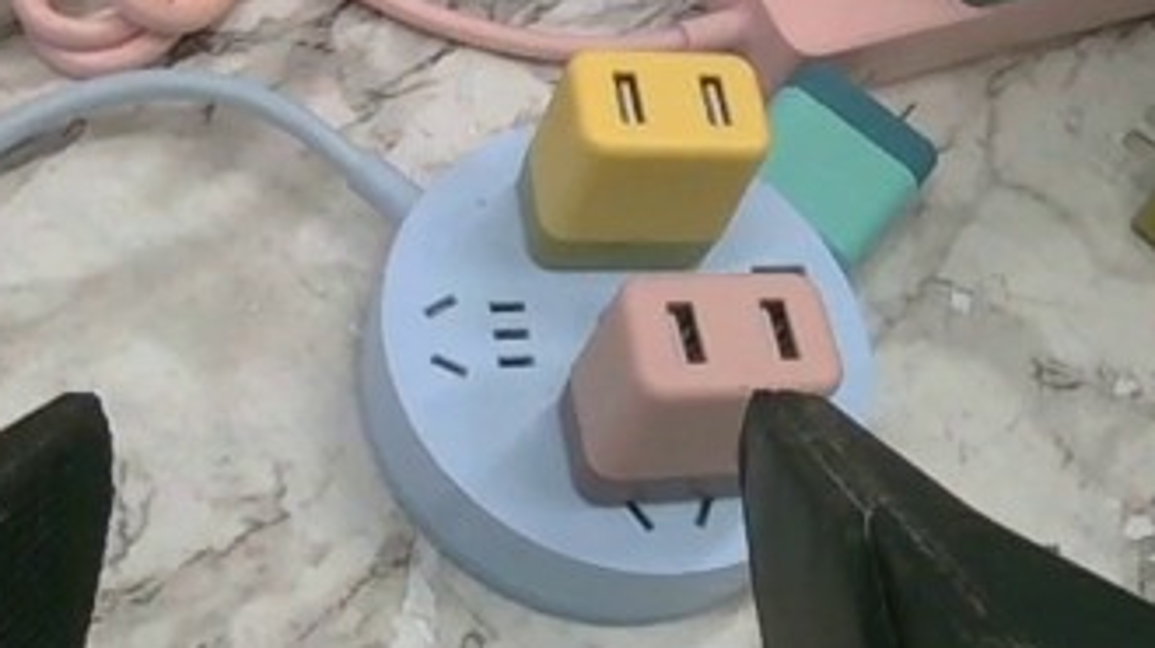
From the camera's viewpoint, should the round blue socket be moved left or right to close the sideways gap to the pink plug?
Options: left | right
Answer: right
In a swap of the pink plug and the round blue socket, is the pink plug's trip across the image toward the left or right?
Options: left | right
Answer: left
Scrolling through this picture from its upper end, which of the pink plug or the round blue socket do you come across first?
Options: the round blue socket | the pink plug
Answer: the pink plug
